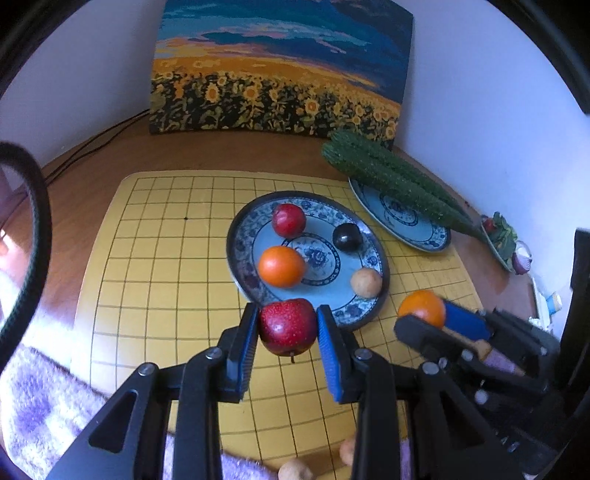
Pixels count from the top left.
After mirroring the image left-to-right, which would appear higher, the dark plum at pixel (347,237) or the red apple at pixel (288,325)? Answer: the dark plum
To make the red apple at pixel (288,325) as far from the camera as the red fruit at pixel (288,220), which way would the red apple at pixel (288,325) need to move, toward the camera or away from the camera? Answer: away from the camera
